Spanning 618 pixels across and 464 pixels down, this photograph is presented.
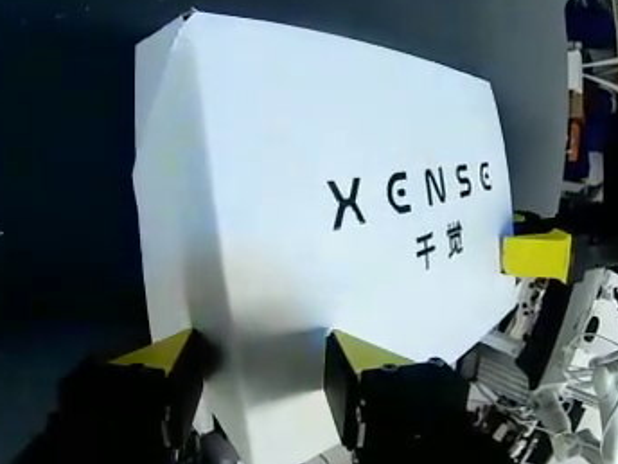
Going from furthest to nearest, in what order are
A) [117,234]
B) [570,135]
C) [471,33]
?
[570,135] > [471,33] > [117,234]

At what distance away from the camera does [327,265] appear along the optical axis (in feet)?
0.365

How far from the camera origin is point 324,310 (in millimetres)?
111

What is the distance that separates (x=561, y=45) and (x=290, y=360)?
2.115 feet

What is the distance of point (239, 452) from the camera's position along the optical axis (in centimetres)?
10.2

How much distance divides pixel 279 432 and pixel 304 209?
0.068m

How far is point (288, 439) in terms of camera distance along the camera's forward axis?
106 millimetres

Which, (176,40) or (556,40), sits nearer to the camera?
(176,40)

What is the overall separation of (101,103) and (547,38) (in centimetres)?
54.2

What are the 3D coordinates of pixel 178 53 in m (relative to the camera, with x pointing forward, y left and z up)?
(0.089, 0.034, 0.048)

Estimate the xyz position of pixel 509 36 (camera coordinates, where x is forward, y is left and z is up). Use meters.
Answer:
(0.304, -0.206, 0.185)

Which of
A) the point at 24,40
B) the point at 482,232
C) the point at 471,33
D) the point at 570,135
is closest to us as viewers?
the point at 24,40

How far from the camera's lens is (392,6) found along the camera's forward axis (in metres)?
0.188

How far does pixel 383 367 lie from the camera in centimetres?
8.5

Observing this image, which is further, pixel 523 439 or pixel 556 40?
pixel 523 439

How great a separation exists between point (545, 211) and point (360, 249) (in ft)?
1.654

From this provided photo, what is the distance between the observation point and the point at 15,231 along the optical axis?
0.100 m

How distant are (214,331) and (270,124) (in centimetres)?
5.7

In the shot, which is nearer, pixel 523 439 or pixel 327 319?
pixel 327 319

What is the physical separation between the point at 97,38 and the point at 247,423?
0.432 feet

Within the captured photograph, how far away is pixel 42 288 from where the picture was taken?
0.362ft

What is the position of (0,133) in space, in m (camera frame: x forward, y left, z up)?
(0.089, 0.098, 0.030)

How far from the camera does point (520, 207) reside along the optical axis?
394 millimetres
